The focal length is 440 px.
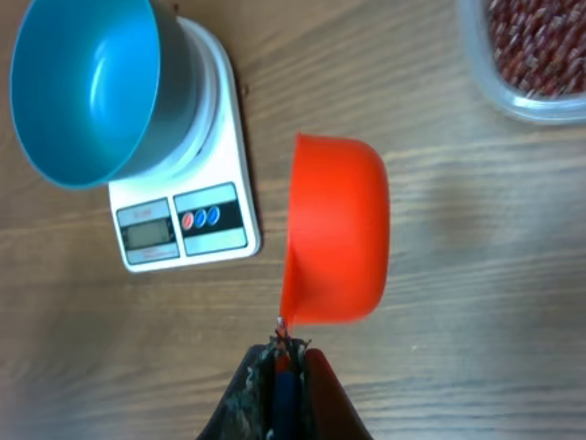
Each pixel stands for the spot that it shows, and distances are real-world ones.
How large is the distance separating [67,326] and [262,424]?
50.1 centimetres

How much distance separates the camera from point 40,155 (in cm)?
35.4

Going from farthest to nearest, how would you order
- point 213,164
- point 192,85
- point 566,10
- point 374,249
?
1. point 213,164
2. point 192,85
3. point 566,10
4. point 374,249

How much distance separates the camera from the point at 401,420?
319 millimetres

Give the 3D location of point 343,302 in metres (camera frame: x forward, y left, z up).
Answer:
(0.117, -0.014, -0.022)

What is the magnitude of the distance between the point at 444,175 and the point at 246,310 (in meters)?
0.197

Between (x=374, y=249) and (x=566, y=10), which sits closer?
(x=374, y=249)

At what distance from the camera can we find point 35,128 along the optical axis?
364 millimetres

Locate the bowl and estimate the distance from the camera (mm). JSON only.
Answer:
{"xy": [86, 80], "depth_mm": 393}

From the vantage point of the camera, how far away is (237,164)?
0.354 metres

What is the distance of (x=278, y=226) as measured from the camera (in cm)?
36.2

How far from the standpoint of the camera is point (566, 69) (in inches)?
8.98

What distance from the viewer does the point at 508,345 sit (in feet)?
0.934

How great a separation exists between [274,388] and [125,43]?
1.250 ft

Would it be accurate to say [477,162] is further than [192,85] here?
No

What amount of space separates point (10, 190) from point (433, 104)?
0.505 m

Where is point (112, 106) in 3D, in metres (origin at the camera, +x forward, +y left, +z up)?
(0.393, 0.164, 0.102)

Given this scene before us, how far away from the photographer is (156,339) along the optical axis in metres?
0.428
